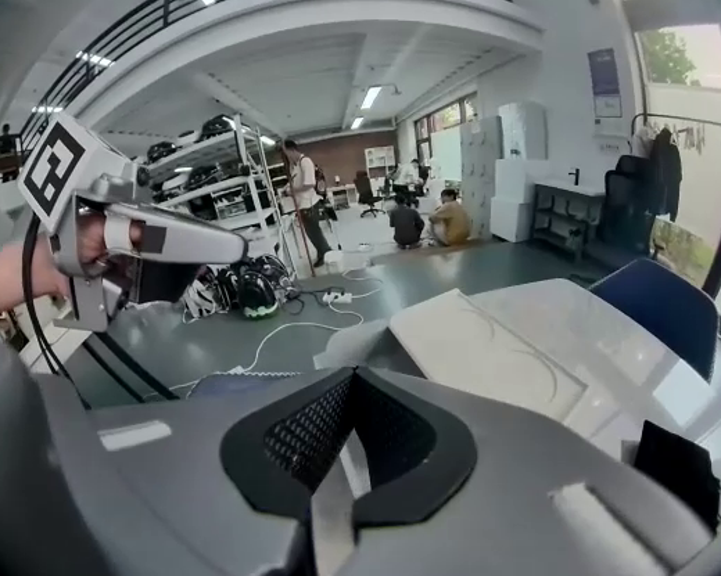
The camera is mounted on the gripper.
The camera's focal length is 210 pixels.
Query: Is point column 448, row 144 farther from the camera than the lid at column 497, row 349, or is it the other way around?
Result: Point column 448, row 144, it's more distant.
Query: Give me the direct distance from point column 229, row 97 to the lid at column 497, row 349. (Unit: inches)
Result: My estimate is 152.6 in.
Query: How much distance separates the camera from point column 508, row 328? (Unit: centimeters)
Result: Roughly 24.8 cm from the viewpoint.
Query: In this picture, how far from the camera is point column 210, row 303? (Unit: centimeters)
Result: That's 174.3 cm.
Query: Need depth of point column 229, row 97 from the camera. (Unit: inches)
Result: I'd estimate 78.2 in.
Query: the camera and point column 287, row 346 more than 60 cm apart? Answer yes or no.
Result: yes
